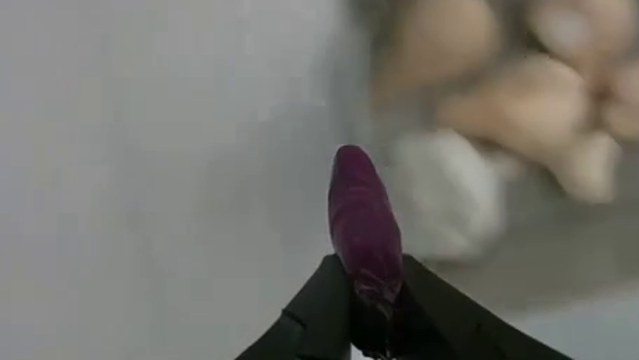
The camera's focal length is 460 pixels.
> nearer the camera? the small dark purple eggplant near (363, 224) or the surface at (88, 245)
small dark purple eggplant near (363, 224)
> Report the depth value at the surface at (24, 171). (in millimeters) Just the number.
215
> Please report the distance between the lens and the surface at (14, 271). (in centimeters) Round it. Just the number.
22
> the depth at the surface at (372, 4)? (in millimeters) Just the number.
216
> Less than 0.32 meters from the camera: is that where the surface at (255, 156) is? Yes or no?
yes
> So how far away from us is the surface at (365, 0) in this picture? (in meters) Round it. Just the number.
0.22
